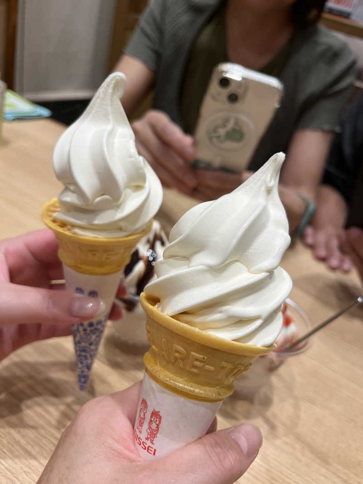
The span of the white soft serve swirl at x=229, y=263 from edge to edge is 5.7 cm.
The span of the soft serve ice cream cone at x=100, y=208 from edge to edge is 5.7 cm.
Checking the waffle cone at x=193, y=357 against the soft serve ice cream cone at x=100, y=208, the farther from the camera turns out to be the soft serve ice cream cone.
